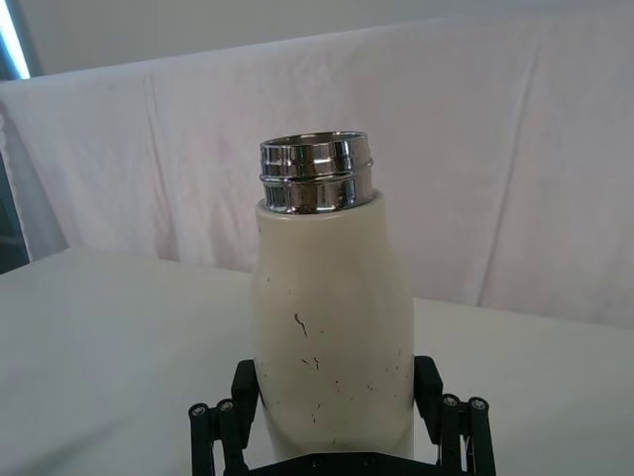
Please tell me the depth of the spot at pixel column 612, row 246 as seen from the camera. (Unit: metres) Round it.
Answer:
0.41 meters.
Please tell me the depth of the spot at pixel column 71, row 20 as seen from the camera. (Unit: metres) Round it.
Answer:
0.97 meters.
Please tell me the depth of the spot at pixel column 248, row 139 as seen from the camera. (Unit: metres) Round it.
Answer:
0.56 meters.
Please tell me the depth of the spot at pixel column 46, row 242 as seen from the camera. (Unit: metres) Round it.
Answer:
0.84 meters.
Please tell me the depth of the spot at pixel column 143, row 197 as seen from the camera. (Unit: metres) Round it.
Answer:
0.70 meters.
